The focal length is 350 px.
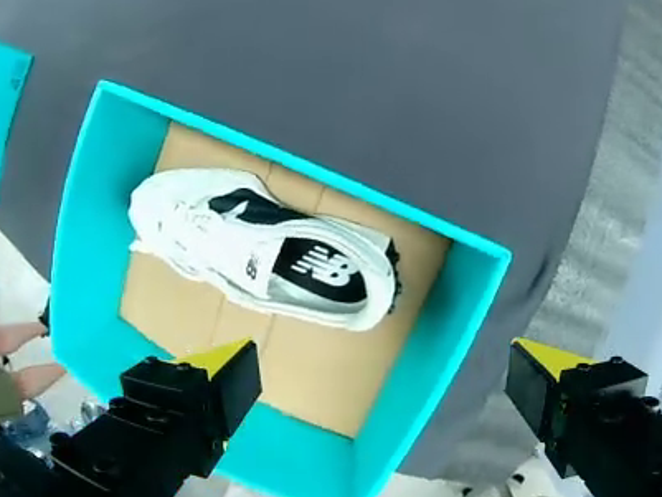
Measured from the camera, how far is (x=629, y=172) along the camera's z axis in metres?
0.320

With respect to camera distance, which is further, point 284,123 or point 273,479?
point 284,123

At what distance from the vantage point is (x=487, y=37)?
0.318 metres

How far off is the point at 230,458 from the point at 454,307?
0.268m

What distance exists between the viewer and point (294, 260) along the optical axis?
329 mm

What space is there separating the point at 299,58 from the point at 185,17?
182mm

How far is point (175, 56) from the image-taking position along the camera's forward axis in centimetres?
36.4

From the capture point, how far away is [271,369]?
39.9 cm

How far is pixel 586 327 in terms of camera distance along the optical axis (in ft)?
1.169

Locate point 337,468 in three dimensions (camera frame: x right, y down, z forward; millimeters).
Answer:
(-2, 252, 343)

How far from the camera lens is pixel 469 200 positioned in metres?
0.350

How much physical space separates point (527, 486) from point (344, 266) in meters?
1.552

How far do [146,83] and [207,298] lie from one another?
284mm

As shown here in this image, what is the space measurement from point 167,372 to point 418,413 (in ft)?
0.732

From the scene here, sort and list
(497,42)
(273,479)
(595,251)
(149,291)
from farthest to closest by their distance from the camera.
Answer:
1. (149,291)
2. (595,251)
3. (497,42)
4. (273,479)

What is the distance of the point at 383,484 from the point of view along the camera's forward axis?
26.3 cm

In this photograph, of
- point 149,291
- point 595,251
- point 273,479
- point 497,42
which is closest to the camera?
point 273,479

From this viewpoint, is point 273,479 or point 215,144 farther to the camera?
point 215,144

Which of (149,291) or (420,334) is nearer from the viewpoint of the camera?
(420,334)

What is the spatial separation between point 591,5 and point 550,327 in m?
0.448

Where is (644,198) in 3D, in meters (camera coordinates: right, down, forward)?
(0.414, -0.055, 0.322)

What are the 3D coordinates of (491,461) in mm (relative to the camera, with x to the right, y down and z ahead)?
(215, 319, 400)

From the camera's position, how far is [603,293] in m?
0.347
